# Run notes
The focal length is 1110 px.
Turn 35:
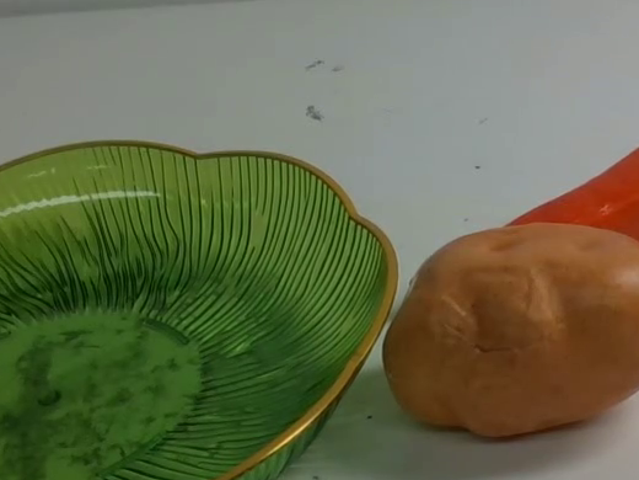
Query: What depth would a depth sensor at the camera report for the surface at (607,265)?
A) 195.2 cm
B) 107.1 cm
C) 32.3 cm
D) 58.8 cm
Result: C
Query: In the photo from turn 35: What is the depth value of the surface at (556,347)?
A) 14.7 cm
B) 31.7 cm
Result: B
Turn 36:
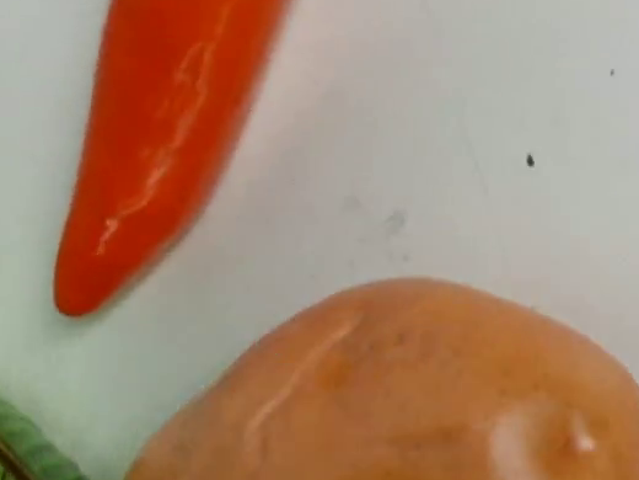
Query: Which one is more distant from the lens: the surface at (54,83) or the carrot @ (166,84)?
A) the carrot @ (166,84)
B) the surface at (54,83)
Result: B
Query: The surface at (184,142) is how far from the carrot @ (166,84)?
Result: 1.0 cm.
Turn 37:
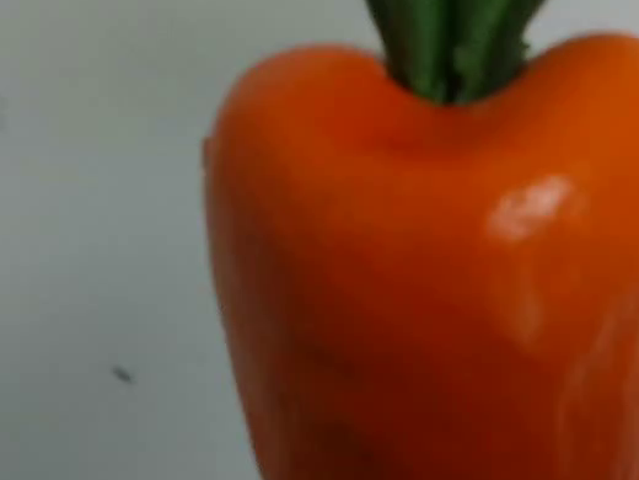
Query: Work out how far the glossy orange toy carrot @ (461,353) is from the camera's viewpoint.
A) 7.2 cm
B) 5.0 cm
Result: A
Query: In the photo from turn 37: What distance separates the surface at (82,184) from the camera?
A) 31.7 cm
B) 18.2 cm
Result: B
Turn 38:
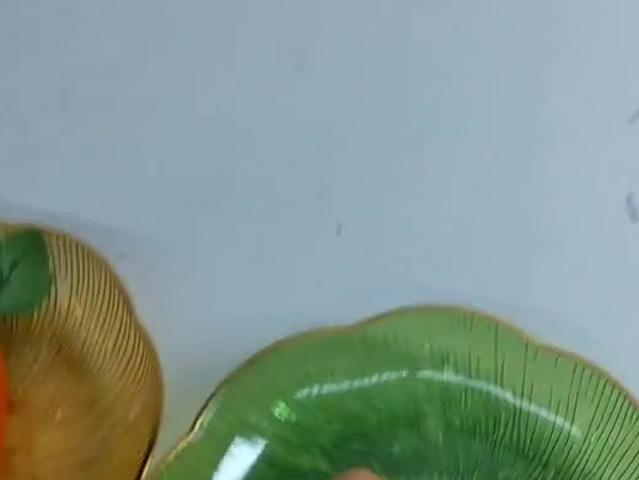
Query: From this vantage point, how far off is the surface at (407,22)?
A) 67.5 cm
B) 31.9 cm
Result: A
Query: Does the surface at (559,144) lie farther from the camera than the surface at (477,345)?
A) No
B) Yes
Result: B
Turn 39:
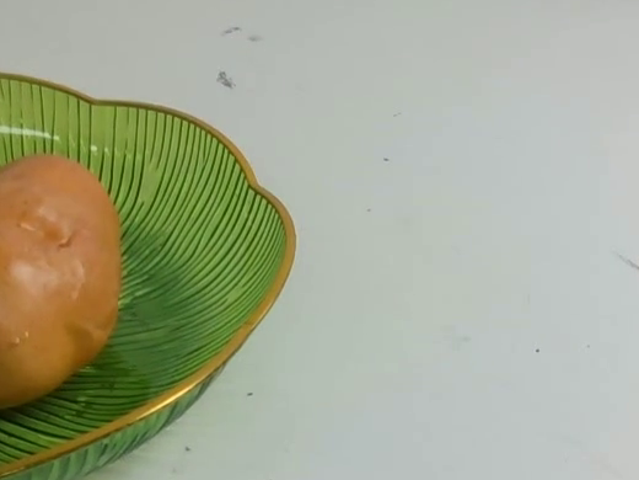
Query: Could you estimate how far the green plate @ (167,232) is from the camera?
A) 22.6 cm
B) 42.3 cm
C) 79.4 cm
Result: B
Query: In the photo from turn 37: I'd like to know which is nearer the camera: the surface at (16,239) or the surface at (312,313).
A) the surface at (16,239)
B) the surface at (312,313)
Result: B
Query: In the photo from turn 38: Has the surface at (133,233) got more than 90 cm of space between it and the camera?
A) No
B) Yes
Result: A
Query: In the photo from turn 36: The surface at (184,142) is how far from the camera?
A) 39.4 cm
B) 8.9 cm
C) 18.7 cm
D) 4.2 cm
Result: C
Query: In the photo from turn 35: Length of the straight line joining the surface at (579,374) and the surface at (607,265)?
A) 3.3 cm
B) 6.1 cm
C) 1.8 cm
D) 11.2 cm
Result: A
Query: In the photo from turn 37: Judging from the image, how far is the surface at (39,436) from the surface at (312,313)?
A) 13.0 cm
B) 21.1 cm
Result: A
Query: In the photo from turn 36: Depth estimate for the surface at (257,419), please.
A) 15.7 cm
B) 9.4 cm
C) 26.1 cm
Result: A
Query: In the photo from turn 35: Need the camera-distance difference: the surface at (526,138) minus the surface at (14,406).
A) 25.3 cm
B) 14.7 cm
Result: B
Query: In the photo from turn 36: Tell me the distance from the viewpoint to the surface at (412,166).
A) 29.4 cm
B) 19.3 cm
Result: B
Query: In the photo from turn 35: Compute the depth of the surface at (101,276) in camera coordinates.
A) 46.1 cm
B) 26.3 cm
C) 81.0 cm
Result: A
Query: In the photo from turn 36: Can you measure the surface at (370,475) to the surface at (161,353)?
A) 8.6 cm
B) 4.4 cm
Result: A
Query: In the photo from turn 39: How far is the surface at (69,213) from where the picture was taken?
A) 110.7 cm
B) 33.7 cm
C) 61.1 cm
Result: B
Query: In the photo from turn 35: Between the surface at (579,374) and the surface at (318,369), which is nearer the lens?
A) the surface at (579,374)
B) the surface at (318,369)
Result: A
